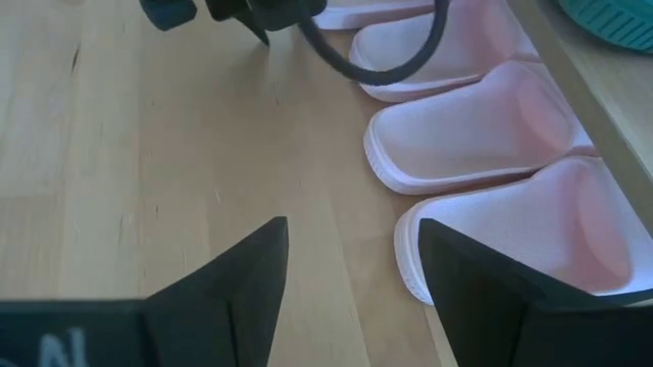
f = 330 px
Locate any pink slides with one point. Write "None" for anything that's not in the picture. (480, 133)
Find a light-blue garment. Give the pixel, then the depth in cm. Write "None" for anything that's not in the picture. None
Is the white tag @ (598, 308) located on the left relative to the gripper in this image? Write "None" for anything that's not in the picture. None
